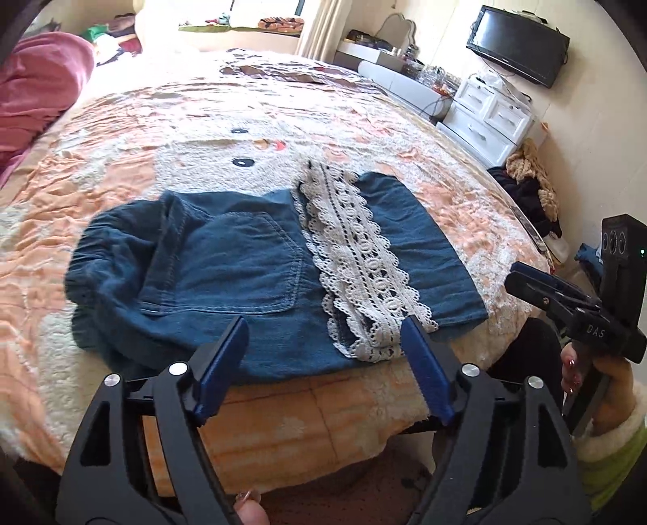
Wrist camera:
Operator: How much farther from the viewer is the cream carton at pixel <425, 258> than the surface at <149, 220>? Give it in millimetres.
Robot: no cream carton visible
Operator: Where in the image can you see the blue denim pants?
Robot: <227, 266>
